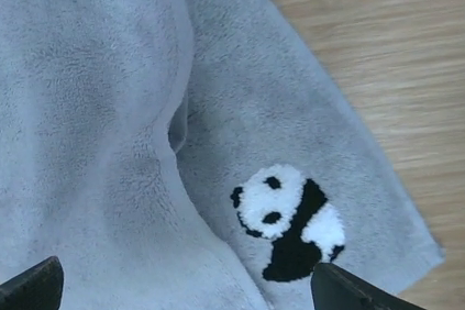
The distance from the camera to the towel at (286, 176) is 0.22 meters.
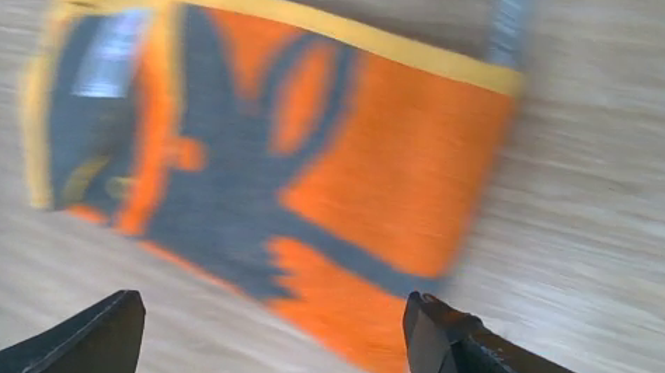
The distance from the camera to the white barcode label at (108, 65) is 0.27 meters.
